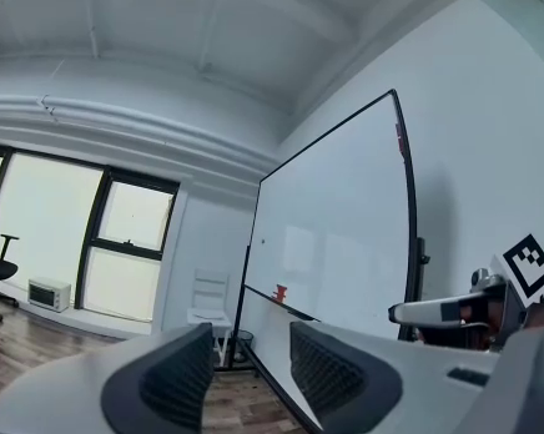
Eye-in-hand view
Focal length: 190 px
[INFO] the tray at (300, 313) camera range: 79.8 centimetres
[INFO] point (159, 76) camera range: 181.4 centimetres
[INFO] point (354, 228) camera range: 69.4 centimetres
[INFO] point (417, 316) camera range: 16.3 centimetres
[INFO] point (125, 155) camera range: 168.2 centimetres
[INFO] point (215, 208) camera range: 205.6 centimetres
